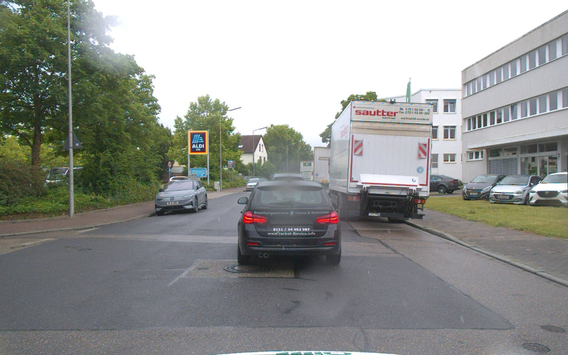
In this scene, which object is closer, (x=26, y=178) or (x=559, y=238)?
(x=559, y=238)

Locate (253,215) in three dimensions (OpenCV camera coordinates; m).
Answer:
(-0.56, 0.61, 7.53)

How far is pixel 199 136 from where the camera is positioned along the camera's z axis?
169 feet

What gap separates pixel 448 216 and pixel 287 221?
39.5 feet

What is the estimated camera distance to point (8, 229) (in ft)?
48.4

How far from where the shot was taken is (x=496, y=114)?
150 feet

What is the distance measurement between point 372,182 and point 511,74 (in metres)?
36.1

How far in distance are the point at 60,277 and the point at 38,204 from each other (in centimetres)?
1256

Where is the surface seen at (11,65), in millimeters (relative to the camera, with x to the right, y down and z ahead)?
(-10091, -3778, 17376)

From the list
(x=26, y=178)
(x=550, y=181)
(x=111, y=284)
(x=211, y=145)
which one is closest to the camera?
(x=111, y=284)

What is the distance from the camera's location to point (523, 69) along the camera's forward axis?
4126 centimetres

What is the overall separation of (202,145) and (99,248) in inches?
1645

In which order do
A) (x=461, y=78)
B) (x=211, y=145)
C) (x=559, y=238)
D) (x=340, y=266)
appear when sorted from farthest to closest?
(x=211, y=145), (x=461, y=78), (x=559, y=238), (x=340, y=266)

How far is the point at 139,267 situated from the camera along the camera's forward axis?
802 centimetres

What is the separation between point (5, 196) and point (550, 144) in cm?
3775

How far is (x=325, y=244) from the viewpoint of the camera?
7326 millimetres

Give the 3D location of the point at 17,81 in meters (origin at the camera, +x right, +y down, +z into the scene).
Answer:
(-12.76, -4.16, 22.43)

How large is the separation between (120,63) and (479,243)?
16.9 m

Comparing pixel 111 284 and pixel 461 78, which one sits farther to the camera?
pixel 461 78

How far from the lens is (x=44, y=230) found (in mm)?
14908

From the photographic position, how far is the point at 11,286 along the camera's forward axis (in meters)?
6.80

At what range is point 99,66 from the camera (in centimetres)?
2053

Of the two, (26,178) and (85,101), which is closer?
(26,178)
